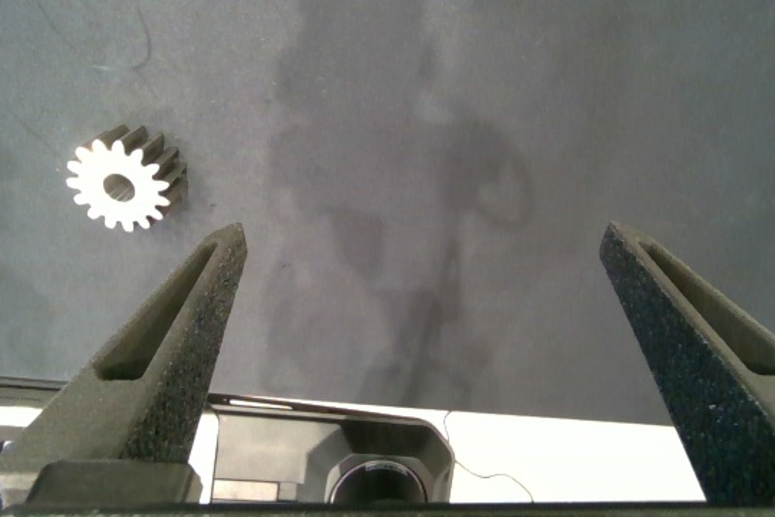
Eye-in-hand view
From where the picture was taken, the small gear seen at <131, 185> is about 25 cm away.
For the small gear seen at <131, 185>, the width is 5 cm.
